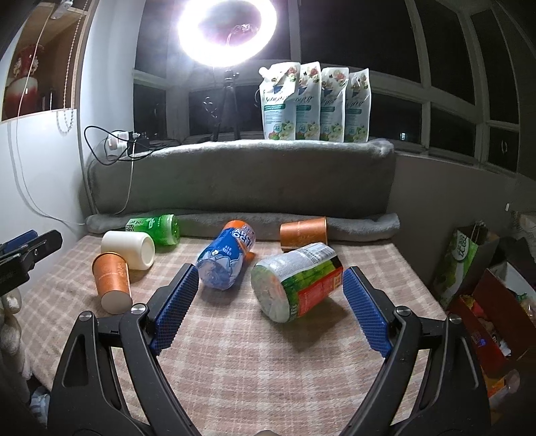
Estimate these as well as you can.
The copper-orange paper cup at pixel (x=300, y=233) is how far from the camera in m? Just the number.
0.355

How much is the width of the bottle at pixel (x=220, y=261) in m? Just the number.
0.057

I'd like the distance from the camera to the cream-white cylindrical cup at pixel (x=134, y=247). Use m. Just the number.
0.297

